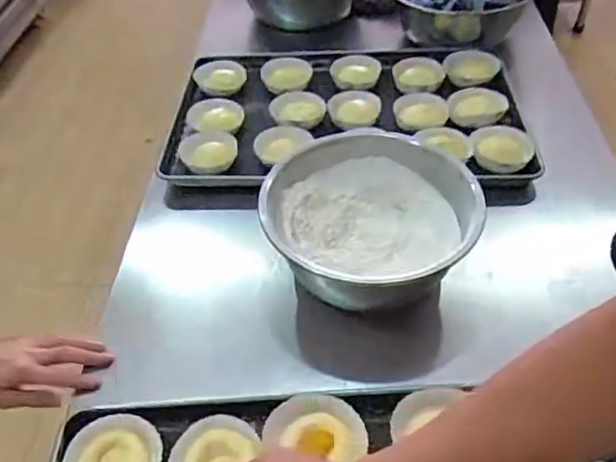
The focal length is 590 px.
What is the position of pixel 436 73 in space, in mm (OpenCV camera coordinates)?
(239, -294, 1117)

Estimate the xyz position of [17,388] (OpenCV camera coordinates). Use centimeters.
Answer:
(-34.9, 18.8, 68.5)

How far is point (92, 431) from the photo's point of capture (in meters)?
0.613

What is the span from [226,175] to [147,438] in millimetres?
430

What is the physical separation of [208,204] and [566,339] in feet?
1.907

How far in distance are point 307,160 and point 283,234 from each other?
13.0 cm

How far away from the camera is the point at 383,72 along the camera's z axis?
1151 millimetres

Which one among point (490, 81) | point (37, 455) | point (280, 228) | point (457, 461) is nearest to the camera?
point (457, 461)

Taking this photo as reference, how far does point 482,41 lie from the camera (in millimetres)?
1208

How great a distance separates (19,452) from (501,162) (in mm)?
900

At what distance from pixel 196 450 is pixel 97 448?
10.4 cm

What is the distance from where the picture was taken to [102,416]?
2.069ft

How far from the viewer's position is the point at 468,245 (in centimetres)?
70.5

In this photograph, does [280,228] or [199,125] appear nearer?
[280,228]

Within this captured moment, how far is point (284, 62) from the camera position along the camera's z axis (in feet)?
3.871

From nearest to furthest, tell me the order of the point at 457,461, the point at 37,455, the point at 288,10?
the point at 457,461 < the point at 37,455 < the point at 288,10

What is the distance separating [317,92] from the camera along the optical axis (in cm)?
111.0

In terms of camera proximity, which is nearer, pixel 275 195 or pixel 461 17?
pixel 275 195

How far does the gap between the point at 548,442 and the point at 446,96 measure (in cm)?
74.0

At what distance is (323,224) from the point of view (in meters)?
0.807

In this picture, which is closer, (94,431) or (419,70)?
(94,431)

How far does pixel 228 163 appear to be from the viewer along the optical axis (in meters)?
0.920

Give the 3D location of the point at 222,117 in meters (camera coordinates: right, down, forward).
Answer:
(-0.152, -0.201, 1.036)
